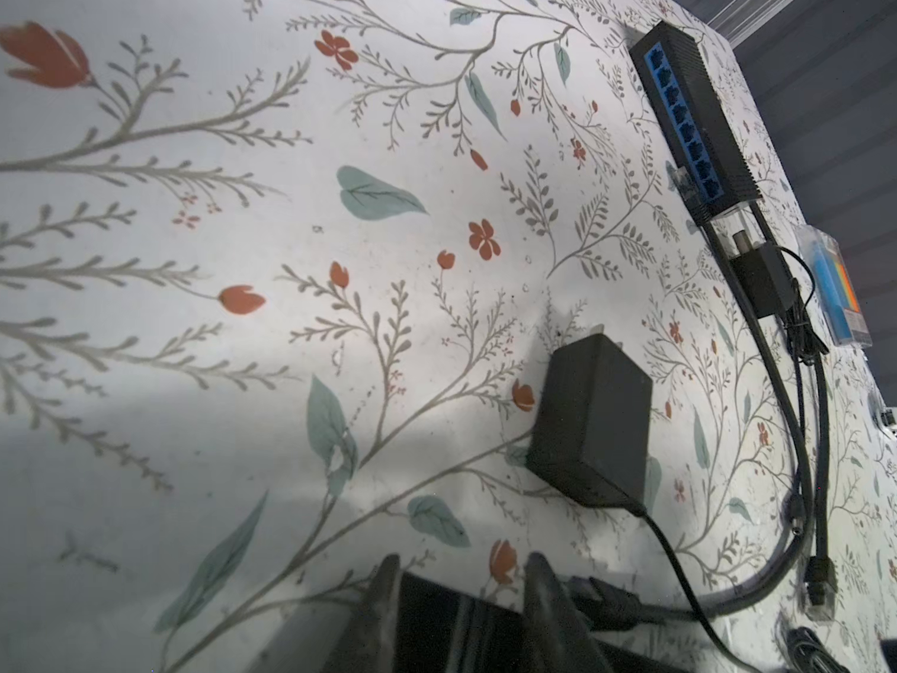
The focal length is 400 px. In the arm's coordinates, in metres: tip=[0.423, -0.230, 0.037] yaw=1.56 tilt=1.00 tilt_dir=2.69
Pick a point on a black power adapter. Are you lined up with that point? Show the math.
Black power adapter: pixel (589, 426)
Going straight down, the gripper lands at: (419, 573)
Offset right in the image ≈ 0.048 m
Offset up in the image ≈ 0.040 m
Image right, in the arm's axes = (cos(yaw), sin(yaw)) = (cos(1.56), sin(1.56)) = (0.011, 1.000)
Image up, in the arm's axes = (-sin(yaw), cos(yaw)) = (-1.000, 0.011)
Move = offset right × image right + offset up × image up = 0.048 × (0.011, 1.000) + 0.040 × (-1.000, 0.011) = (-0.039, 0.048) m
New position = tip + move = (0.423, -0.230) + (-0.039, 0.048) = (0.384, -0.182) m
Distance to move = √((-0.039)² + 0.048²) = 0.062 m
Lined up (within 0.02 m)? 0.062 ≥ 0.02, so no
